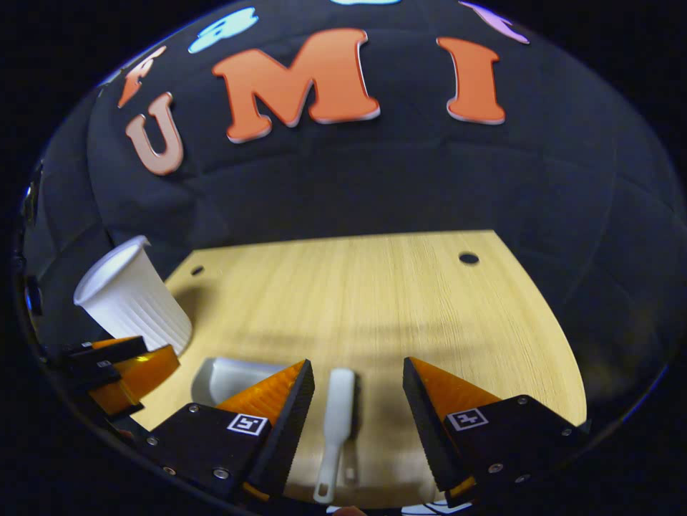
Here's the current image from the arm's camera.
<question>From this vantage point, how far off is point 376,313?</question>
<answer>43.1 centimetres</answer>
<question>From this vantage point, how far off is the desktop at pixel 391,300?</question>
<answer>45.6 centimetres</answer>
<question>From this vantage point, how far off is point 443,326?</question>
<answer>37.2 centimetres</answer>
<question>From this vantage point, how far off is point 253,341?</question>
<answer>40.4 centimetres</answer>
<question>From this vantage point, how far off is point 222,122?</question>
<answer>42.0 centimetres</answer>
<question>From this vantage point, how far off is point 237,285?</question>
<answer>57.7 centimetres</answer>
